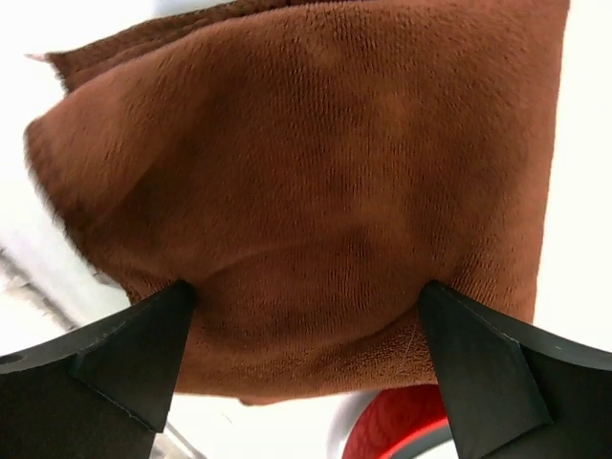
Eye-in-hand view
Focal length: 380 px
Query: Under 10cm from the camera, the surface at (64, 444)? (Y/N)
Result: Y
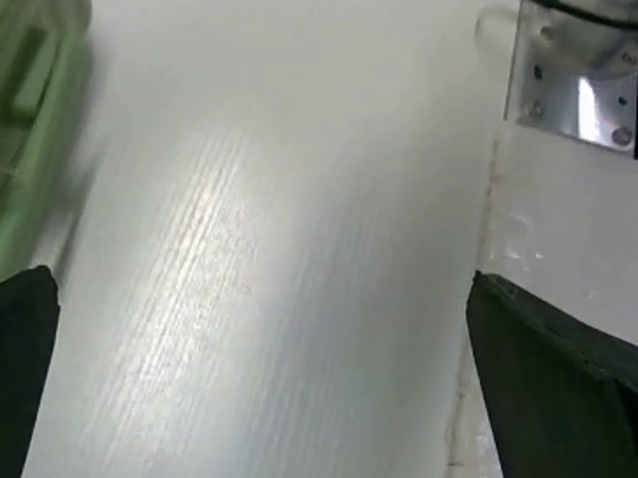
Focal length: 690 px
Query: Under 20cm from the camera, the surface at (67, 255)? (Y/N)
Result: N
